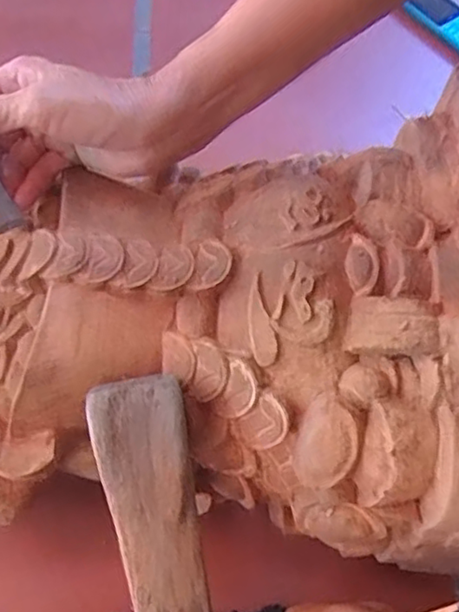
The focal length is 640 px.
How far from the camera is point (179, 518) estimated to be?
33.6 centimetres

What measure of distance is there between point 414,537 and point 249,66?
28.9cm

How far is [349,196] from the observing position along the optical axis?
16.80 inches

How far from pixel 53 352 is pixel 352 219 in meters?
0.19

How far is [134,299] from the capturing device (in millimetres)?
362

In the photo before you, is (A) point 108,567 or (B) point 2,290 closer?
(B) point 2,290

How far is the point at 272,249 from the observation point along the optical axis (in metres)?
0.37

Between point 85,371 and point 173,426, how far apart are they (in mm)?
64

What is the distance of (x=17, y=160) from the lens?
1.337 ft

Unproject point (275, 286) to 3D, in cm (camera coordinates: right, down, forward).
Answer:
(2.5, -1.0, 36.1)

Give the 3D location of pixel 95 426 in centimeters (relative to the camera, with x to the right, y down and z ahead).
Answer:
(-7.1, 6.4, 33.0)

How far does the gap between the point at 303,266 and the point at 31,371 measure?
162 millimetres

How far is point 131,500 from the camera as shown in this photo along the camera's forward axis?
33.1 cm

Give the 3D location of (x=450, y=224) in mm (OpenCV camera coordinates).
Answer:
(130, -47, 395)

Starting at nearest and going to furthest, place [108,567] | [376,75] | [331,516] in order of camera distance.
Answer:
[331,516] < [108,567] < [376,75]

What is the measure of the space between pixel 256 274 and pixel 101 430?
122 mm

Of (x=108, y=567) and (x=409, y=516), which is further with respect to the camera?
(x=108, y=567)

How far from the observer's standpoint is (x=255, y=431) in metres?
0.35

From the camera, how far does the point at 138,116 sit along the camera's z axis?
369 mm

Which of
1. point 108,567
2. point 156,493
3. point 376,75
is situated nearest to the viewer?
point 156,493

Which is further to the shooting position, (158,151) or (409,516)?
(158,151)

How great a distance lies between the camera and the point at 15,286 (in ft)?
1.23

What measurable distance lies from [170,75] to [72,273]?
0.13 m
